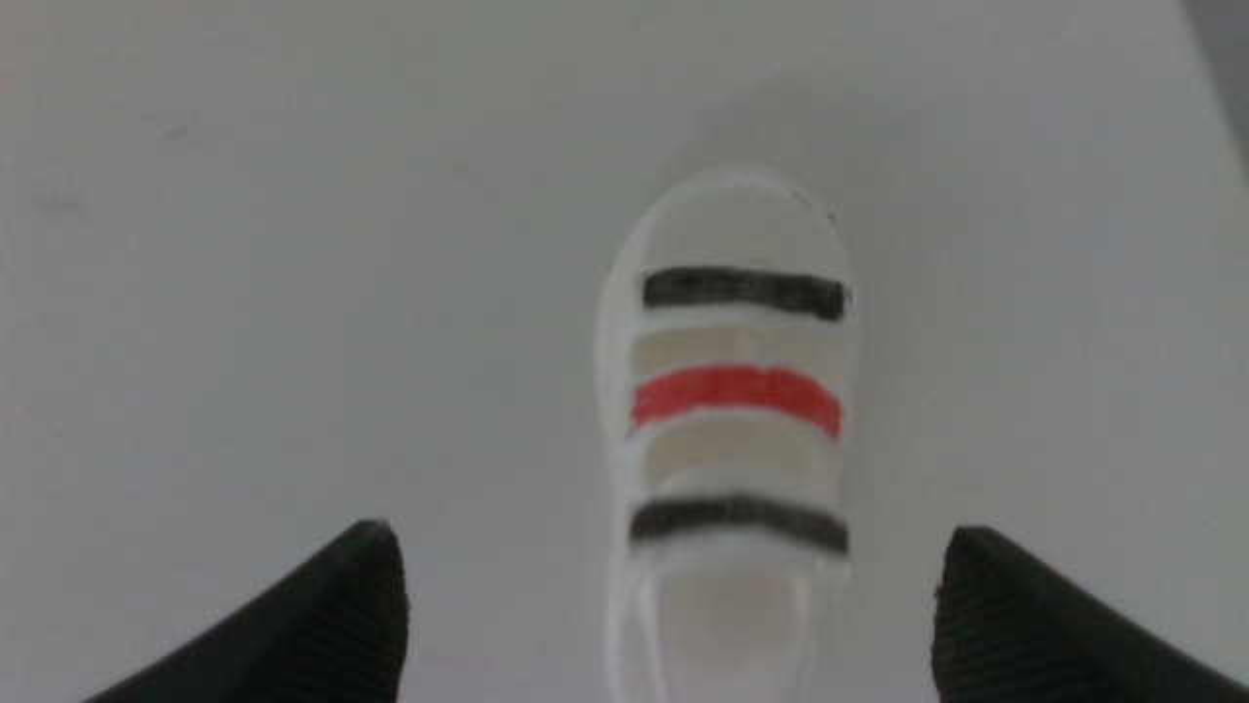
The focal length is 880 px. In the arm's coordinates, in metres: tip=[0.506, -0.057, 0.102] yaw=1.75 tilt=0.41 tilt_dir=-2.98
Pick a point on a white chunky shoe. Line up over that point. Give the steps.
White chunky shoe: pixel (726, 344)
Where the gripper would land: (653, 541)
Gap right in the image ≈ 0.014 m
Gap up in the image ≈ 0.037 m
Image right, in the arm's axes = (cos(yaw), sin(yaw)) = (cos(1.75), sin(1.75)) = (-0.178, 0.984)
Image up, in the arm's axes = (-sin(yaw), cos(yaw)) = (-0.984, -0.178)
Move = gap right · image right + gap up · image up = 0.014 · (-0.178, 0.984) + 0.037 · (-0.984, -0.178) = (-0.039, 0.007) m
New position = tip + move = (0.506, -0.057) + (-0.039, 0.007) = (0.467, -0.050) m
Length of the move = √((-0.039)² + 0.007²) = 0.040 m
Lined up before moving (within 0.02 m)? 0.040 ≥ 0.02, so no
